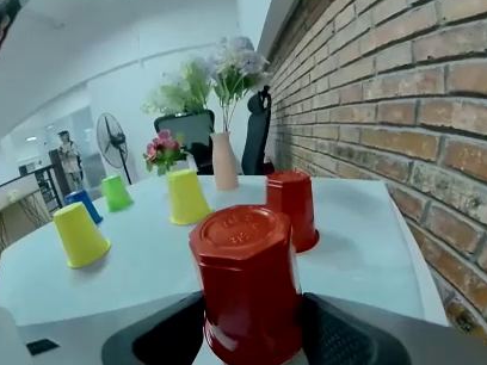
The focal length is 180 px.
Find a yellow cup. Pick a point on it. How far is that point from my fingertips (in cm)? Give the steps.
Where the fingertips would meet: at (243, 293), depth ≈ 10.7 cm
Yellow cup: at (189, 204), depth ≈ 27.5 cm
Forward = object depth - fingertip depth = 27.5 - 10.7 = 16.8 cm
Right of the fingertips ≈ -9.6 cm
Down from the fingertips ≈ -5.9 cm
Total distance = sqrt(forward^2 + right^2 + down^2) = sqrt(16.8^2 + (-9.6)^2 + (-5.9)^2) = 20.2 cm
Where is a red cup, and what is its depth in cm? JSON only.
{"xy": [242, 245], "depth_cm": 7.1}
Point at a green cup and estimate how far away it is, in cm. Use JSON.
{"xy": [115, 192], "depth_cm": 36.8}
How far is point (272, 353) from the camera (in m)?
0.077
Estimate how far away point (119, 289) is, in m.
0.155
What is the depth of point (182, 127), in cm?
139.7
